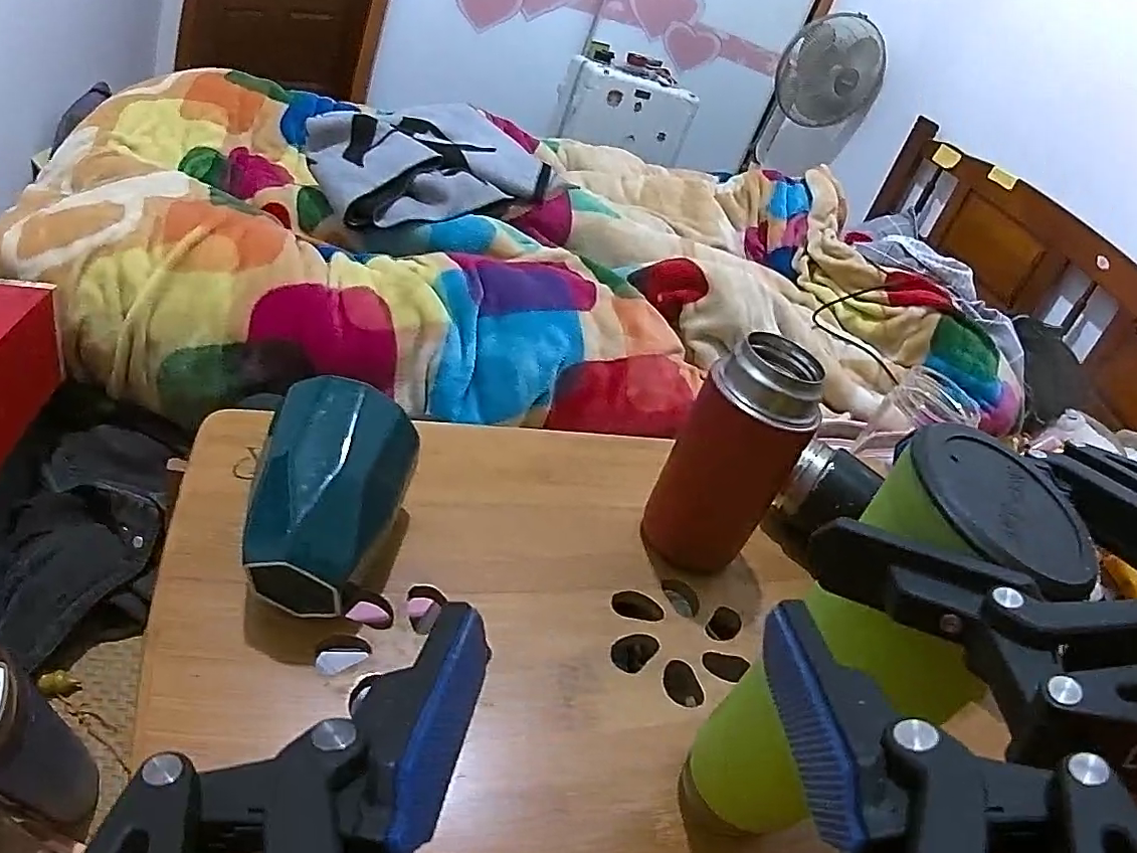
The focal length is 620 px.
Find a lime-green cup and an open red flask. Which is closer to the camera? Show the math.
Lime-green cup: pixel (895, 658), depth: about 14.4 cm
Open red flask: pixel (728, 464), depth: about 29.3 cm
Depths: 14.4 < 29.3
Closer: lime-green cup
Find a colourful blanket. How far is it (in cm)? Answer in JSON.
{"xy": [386, 283], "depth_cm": 50.5}
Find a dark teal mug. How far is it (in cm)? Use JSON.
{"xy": [326, 494], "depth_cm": 22.1}
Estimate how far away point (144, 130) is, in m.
0.59
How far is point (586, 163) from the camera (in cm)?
111.5
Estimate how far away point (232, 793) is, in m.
0.07
